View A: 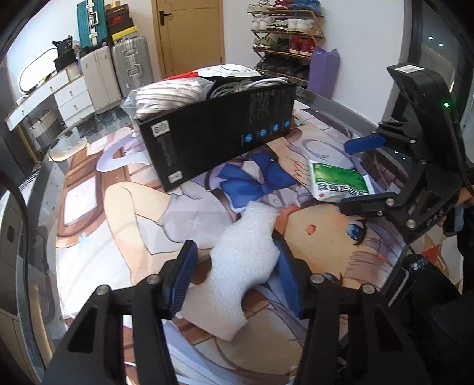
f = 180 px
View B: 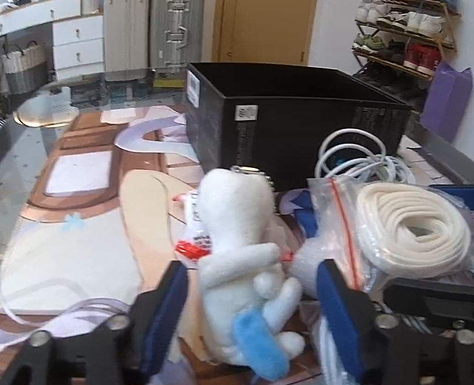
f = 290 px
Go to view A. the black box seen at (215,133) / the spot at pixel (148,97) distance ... 0.070m
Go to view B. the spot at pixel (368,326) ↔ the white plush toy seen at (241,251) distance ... 0.055m
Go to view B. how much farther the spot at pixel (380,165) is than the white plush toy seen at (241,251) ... 0.088m
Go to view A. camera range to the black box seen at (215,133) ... 0.158m
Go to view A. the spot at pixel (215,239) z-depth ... 0.136m
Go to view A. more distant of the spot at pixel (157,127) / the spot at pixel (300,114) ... the spot at pixel (300,114)
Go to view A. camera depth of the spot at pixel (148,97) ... 0.107m
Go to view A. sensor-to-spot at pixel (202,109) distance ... 0.133m
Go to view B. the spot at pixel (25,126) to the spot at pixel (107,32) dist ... 1.576m
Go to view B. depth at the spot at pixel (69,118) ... 0.316m
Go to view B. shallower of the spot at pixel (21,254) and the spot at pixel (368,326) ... the spot at pixel (368,326)
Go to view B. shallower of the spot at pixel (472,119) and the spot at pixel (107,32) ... the spot at pixel (472,119)
